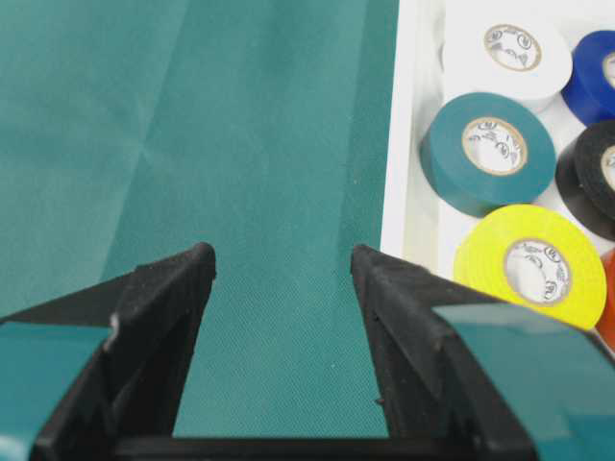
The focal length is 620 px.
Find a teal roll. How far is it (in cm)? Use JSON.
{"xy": [487, 153], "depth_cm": 34.7}
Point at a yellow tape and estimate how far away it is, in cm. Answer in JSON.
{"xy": [526, 256], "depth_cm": 32.6}
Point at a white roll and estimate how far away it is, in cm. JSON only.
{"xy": [511, 55], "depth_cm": 38.4}
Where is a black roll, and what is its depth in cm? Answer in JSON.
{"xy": [586, 191], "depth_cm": 33.6}
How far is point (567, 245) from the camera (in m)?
0.315
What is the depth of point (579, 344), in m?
0.086
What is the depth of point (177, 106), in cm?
34.5
